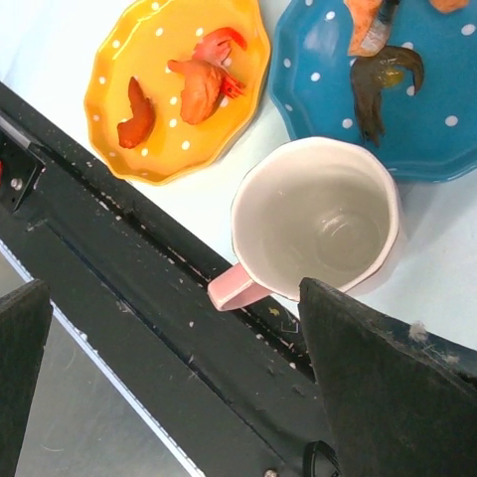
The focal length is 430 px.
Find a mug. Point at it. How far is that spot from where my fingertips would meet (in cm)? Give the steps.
Where the fingertips would meet: pixel (174, 289), depth ≈ 14.9 cm
Mug: pixel (316, 201), depth ≈ 27.8 cm
Forward = object depth − fingertip depth = 27.8 − 14.9 = 12.9 cm
Right of the fingertips ≈ 9.2 cm
Down from the fingertips ≈ -4.2 cm
Distance = √(forward² + right² + down²) = √(12.9² + 9.2² + (-4.2)²) = 16.4 cm
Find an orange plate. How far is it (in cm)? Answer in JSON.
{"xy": [155, 35], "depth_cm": 41.9}
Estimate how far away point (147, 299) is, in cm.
39.3
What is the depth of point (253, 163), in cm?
35.5
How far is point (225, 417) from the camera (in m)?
0.337
